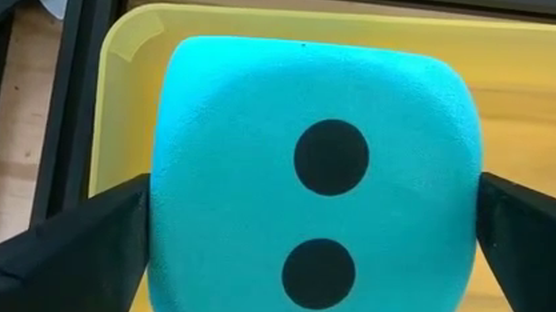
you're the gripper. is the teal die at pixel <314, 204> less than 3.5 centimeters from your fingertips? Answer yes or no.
Yes
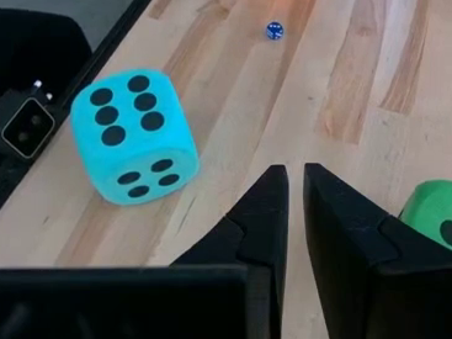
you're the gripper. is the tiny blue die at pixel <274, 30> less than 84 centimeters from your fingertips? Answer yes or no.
Yes
